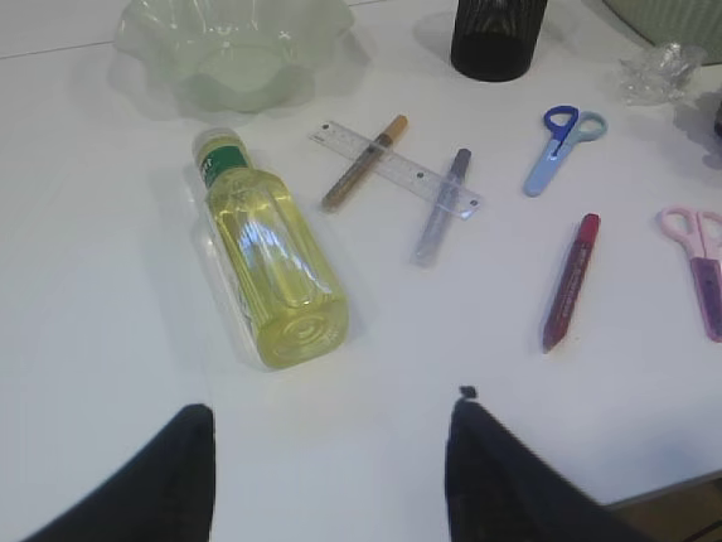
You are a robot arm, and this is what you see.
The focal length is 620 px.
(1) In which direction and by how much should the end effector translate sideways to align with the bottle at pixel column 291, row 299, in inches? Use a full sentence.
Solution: Lining my fingers up with the bottle at pixel column 291, row 299 takes a sideways move of 0.8 inches to the left.
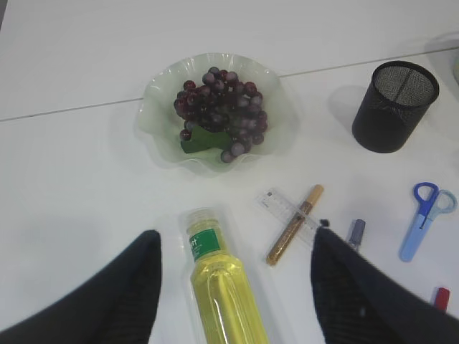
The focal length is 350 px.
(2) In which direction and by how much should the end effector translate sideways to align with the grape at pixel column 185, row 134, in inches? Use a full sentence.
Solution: Lining my fingers up with the grape at pixel column 185, row 134 takes a sideways move of 2.7 inches to the left.
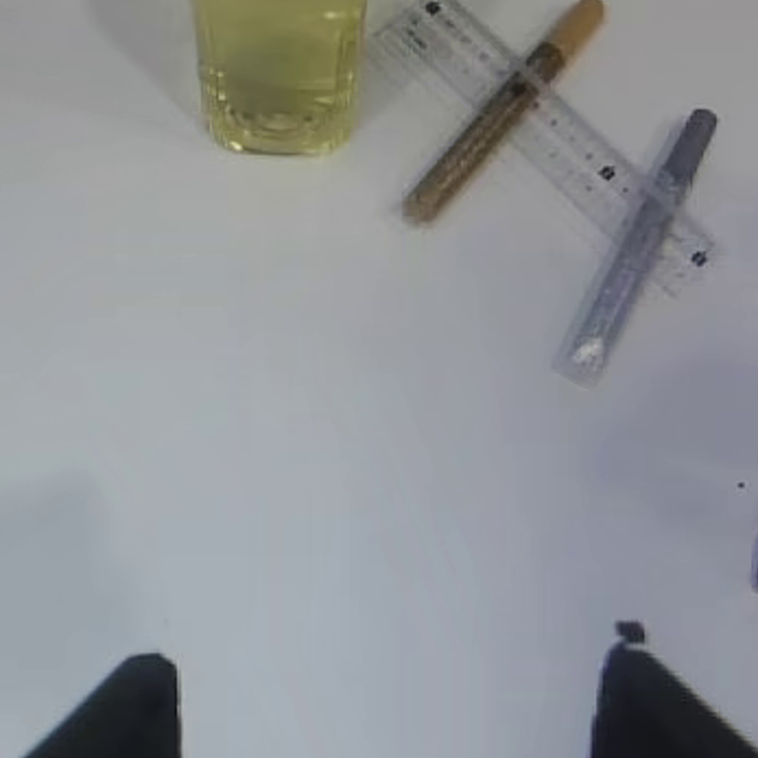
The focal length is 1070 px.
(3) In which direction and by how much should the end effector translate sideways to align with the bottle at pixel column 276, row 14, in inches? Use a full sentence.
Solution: Lining my fingers up with the bottle at pixel column 276, row 14 takes a sideways move of 1.4 inches to the left.
